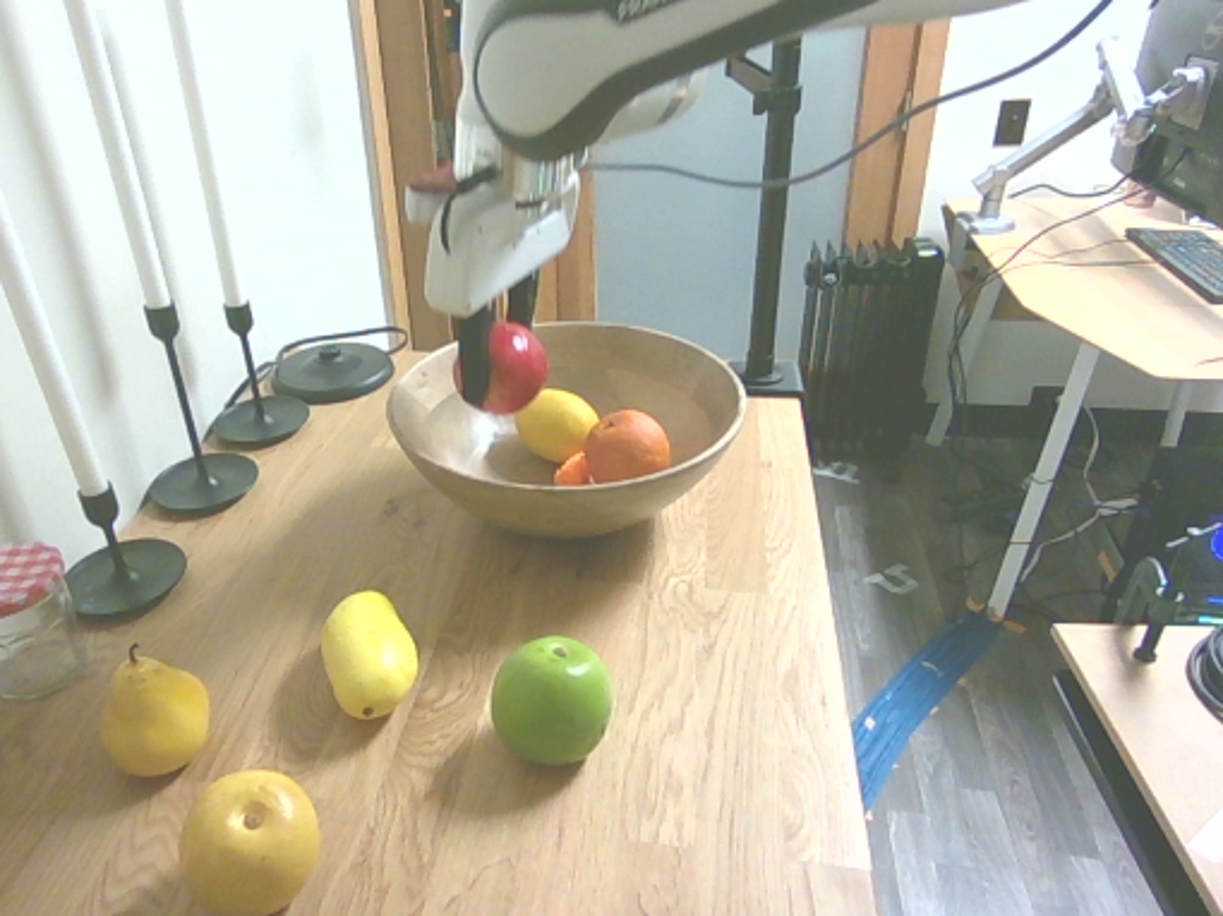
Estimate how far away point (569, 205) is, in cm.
79.9
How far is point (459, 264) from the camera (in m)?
0.665
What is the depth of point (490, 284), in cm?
70.6
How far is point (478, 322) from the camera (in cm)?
73.7
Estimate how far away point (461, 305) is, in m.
0.678
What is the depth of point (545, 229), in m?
0.770
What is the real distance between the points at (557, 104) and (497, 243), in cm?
17.5
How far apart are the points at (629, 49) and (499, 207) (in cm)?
19.2
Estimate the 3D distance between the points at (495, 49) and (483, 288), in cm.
19.1
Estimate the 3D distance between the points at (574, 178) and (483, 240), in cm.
13.8
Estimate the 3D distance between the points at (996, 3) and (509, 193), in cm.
32.1
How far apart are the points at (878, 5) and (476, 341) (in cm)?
37.3
